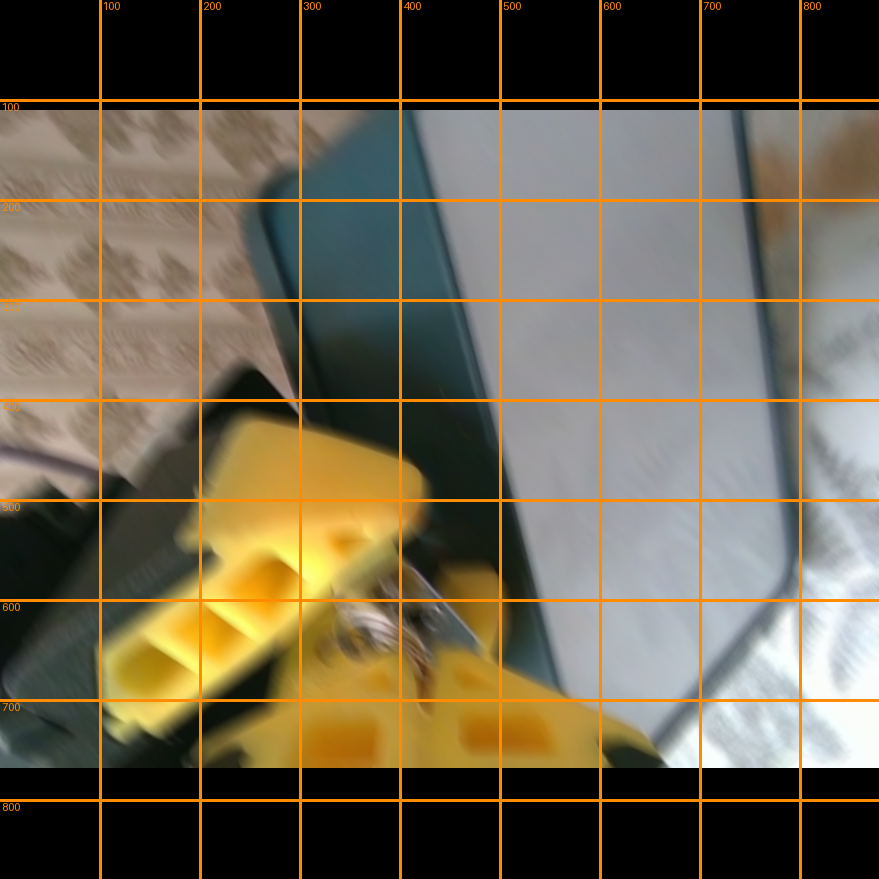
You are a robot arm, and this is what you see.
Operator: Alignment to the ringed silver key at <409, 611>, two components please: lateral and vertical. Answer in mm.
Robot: left 2, up 7
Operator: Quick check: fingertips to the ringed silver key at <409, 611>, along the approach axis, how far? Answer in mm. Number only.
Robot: 8
